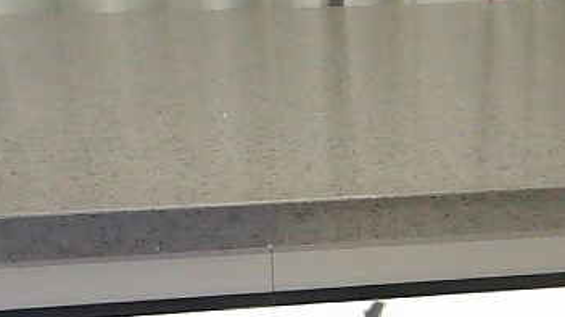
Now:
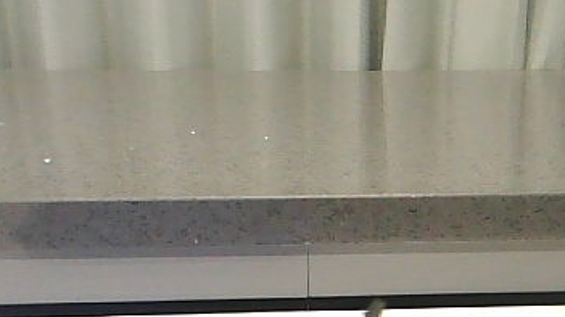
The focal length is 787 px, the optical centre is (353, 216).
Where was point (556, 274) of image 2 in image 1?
[515, 261]
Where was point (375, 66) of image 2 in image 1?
[338, 0]
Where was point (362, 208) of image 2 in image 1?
[323, 210]
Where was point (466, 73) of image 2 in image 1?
[430, 7]
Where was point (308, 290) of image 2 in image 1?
[272, 286]
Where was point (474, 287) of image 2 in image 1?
[435, 276]
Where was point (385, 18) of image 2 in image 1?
out of view
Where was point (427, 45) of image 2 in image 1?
out of view
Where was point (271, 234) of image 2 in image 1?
[232, 238]
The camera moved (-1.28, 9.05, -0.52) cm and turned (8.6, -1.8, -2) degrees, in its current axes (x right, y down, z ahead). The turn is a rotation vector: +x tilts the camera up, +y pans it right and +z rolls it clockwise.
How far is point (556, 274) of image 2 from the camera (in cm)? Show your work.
Same point in image 1: (515, 261)
Lens distortion: small
Without the rotation = (515, 261) rotated by (-8.6, 1.8, 2) degrees = (541, 388)
Disparity in y = 388 - 274 = 114 px
Pixels from centre = 388 - 216 = 172 px
Depth = (focal length · move down - pixels from centre · move ahead) / disparity = (787 · 9.05 - 172 · (-0.52)) / 114 = (7122.35 - (-89.44)) / 114 = 7211.79 / 114 = 63.3 cm
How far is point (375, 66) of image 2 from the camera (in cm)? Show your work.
Same point in image 1: (338, 0)
Lens distortion: small
Without the rotation = (338, 0) rotated by (-8.6, 1.8, 2) degrees = (368, 123)
Disparity in y = 123 - 66 = 57 px
Pixels from centre = 123 - 216 = -93 px
Depth = (focal length · move down - pixels from centre · move ahead) / disparity = (787 · 9.05 - (-93) · (-0.52)) / 57 = (7122.35 - 48.36) / 57 = 7073.99 / 57 = 124.1 cm
